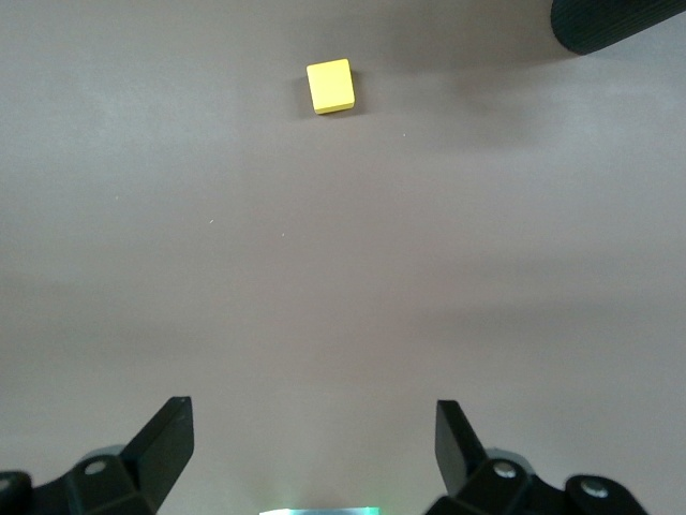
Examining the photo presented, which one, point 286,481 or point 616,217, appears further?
point 286,481

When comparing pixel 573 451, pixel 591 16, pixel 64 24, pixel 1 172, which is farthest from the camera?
pixel 573 451

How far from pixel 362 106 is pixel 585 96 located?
0.962 ft

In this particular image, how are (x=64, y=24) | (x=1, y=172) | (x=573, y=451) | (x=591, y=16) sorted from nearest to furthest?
(x=591, y=16) < (x=64, y=24) < (x=1, y=172) < (x=573, y=451)

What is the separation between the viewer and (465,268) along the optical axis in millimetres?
587

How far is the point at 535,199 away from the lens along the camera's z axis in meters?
0.567

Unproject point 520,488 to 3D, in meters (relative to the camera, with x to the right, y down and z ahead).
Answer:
(0.042, 0.055, 0.098)

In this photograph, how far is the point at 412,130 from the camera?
1.792 feet

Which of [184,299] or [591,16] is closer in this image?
[591,16]

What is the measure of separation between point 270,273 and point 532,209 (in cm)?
37.4

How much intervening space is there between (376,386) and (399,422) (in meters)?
0.070

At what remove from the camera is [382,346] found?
611 mm

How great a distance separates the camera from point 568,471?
2.166 ft

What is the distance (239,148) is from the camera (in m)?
0.549

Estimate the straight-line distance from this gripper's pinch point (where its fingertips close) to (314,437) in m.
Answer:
0.526

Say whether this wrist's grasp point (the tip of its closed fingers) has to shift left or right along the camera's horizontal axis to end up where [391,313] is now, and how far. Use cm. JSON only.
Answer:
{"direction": "right", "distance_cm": 7.7}

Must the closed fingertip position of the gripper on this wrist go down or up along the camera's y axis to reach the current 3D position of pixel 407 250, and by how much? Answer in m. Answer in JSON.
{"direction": "up", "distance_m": 0.072}

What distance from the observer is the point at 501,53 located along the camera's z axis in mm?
527

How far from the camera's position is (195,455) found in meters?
0.647

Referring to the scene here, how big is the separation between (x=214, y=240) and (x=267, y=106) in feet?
0.635

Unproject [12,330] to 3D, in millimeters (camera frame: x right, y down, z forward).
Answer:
(-485, 104, 598)

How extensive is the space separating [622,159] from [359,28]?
0.392 metres

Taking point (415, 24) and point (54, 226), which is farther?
point (54, 226)

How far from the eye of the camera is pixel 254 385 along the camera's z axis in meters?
0.622

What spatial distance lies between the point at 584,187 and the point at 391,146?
0.892ft

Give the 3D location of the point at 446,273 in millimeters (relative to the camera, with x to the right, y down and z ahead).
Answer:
(143, 20, 588)

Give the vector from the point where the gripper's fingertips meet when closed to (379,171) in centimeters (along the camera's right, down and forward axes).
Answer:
(5.7, -17.8, 39.3)
